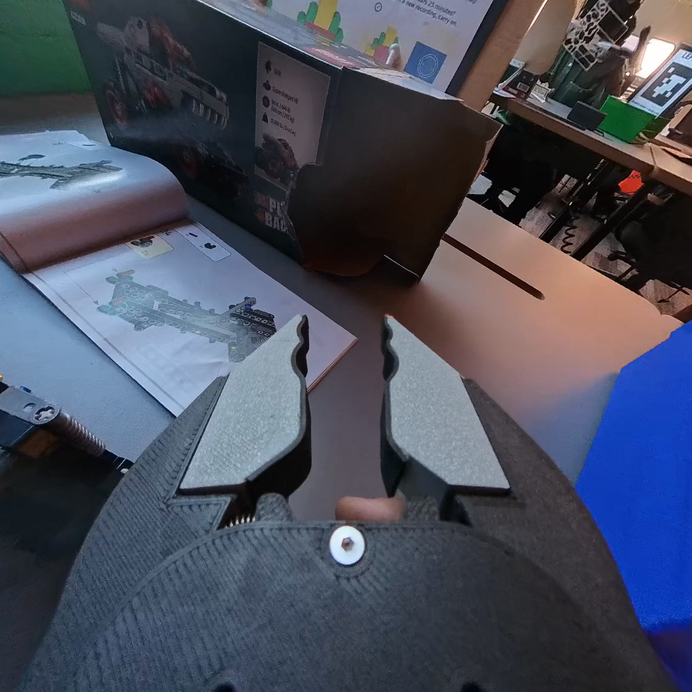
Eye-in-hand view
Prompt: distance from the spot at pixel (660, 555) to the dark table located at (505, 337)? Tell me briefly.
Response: Estimated: 0.197 metres.

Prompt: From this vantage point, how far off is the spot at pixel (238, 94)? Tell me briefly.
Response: Looks like 0.203 metres.

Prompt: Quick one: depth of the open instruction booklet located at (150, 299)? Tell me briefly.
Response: 0.205 metres.

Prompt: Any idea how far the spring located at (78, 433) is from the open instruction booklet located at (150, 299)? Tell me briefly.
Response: ~0.127 metres

